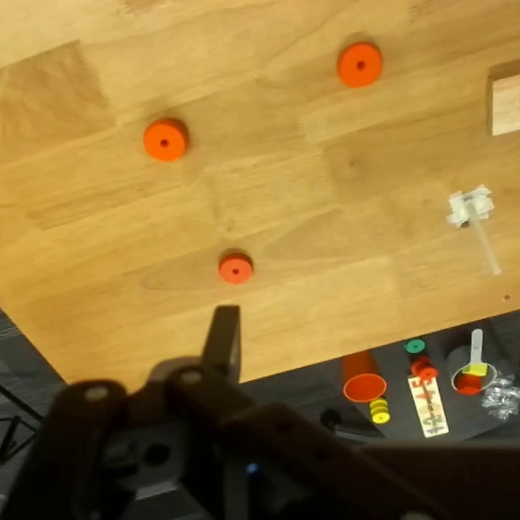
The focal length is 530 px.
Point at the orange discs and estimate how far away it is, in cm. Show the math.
Position in the image: (236, 267)
Edges: (218, 266), (253, 266)
Span in the image = 253 − 218 = 35 px
True span ≈ 3.8 cm
Depth = focal length × true span / span in the image = 530 × 3.8 / 35 = 57.5 cm
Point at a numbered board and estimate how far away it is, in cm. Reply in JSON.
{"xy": [428, 412], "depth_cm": 116.0}
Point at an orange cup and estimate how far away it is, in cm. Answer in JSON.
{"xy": [364, 375], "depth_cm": 97.5}
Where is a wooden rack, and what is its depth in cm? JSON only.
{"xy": [513, 115], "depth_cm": 48.8}
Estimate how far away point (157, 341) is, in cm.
64.4
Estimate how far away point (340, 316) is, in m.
0.64
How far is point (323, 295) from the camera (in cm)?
61.9
